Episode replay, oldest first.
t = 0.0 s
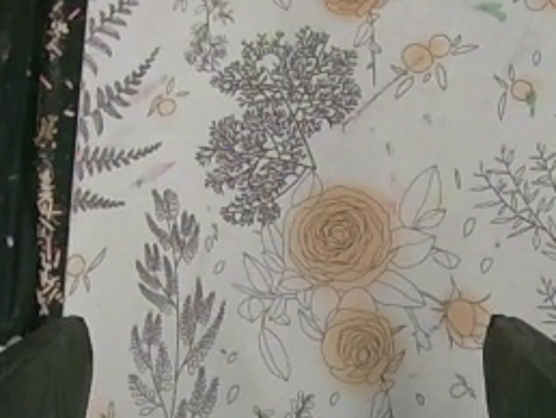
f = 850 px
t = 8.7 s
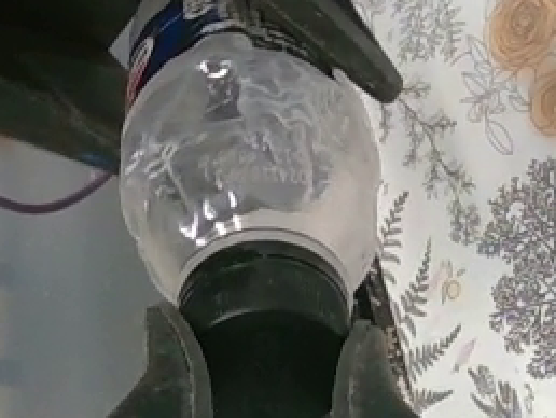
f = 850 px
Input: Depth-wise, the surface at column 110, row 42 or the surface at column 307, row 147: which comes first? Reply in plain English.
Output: Out of the surface at column 110, row 42 and the surface at column 307, row 147, closest to the camera is the surface at column 307, row 147.
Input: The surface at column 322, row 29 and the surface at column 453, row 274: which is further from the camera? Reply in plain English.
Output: In terms of distance to the camera, between the surface at column 322, row 29 and the surface at column 453, row 274 the larger belongs to the surface at column 453, row 274.
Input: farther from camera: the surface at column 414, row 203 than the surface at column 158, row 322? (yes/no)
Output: yes
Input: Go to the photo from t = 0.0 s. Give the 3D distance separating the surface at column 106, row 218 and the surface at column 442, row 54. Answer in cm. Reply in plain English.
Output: The surface at column 106, row 218 and the surface at column 442, row 54 sit about 14.6 cm from each other.
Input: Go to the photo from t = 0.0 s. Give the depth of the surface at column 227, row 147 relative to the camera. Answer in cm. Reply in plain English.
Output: The picture puts the surface at column 227, row 147 at a depth of 33.4 cm.
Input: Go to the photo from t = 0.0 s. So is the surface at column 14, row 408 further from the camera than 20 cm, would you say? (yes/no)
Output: no
